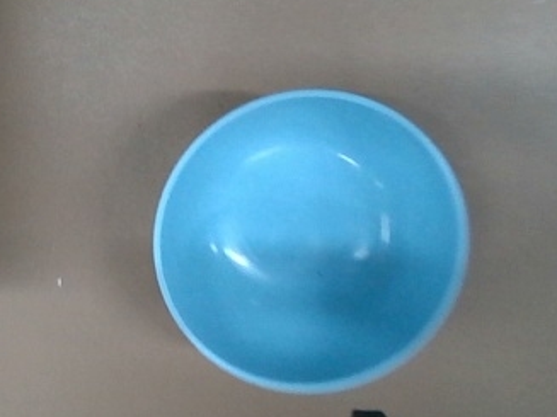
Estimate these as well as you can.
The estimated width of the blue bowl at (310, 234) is 13.7 cm.
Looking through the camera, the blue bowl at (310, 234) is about 32.6 cm away.
